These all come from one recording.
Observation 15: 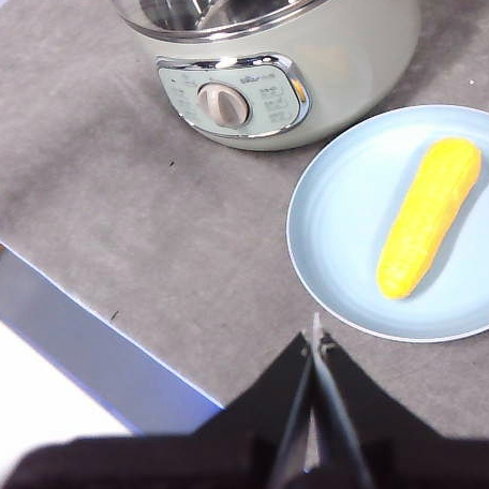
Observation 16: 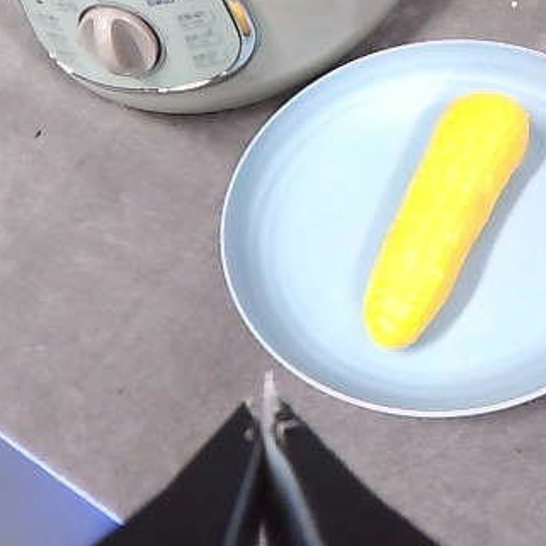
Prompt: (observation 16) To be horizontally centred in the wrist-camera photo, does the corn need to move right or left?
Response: left

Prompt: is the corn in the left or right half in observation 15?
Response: right

